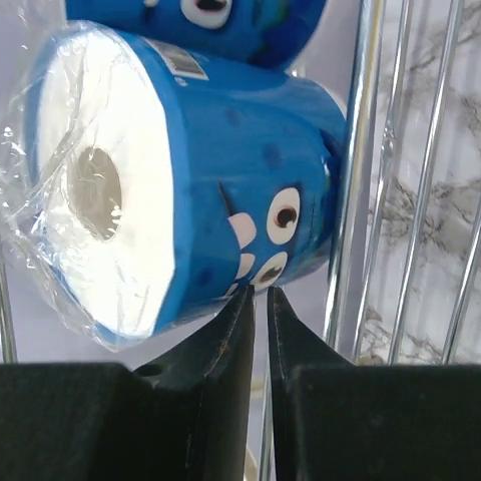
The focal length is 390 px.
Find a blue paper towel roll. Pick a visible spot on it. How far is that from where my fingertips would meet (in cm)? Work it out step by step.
Where the fingertips would meet: pixel (259, 294), depth ≈ 14.9 cm
Blue paper towel roll: pixel (185, 165), depth ≈ 11.3 cm
Ahead = object depth - fingertip depth = 11.3 - 14.9 = -3.6 cm
Right of the fingertips ≈ -2.0 cm
Down from the fingertips ≈ -4.2 cm
Straight-line distance = √(ahead² + right² + down²) = √((-3.6)² + (-2.0)² + (-4.2)²) = 5.9 cm
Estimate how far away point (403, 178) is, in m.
0.40
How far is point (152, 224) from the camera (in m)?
0.12
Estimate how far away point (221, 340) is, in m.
0.09
